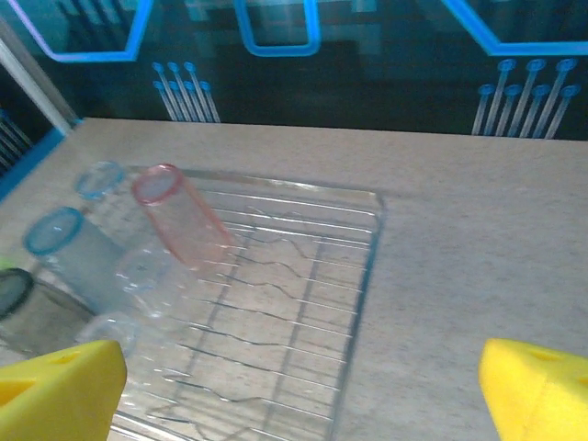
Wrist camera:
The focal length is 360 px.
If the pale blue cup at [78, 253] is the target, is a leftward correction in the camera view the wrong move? No.
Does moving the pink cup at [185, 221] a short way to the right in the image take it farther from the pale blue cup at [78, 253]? Yes.
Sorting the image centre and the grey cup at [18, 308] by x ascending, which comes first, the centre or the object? The object.
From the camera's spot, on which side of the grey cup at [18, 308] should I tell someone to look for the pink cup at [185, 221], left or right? Right.
